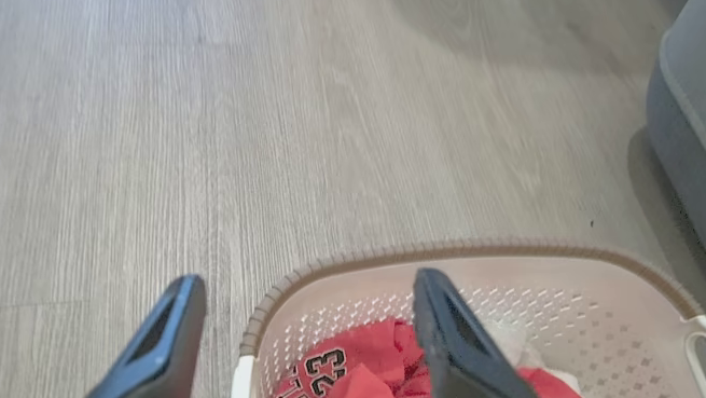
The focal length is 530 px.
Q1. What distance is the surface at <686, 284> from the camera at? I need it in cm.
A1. 54.5 cm.

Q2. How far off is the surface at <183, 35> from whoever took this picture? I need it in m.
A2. 0.636 m.

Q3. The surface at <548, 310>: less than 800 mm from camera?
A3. Yes.

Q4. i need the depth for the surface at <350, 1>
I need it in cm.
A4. 71.5 cm.

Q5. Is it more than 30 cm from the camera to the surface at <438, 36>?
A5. Yes.

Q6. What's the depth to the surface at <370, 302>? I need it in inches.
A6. 14.7 in.

